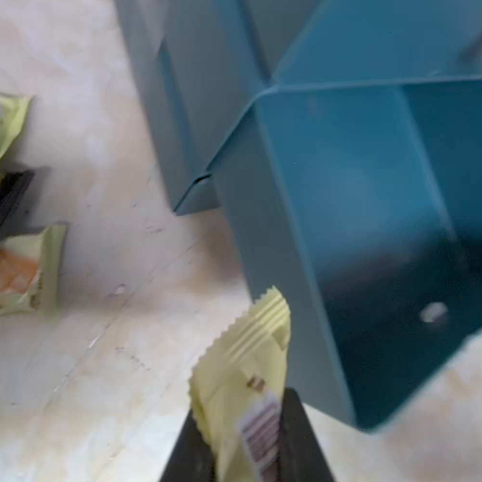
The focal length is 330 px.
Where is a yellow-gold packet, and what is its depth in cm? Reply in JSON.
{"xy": [243, 447], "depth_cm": 7.3}
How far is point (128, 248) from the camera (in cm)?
22.7
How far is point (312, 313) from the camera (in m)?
0.123
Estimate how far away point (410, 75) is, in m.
0.140
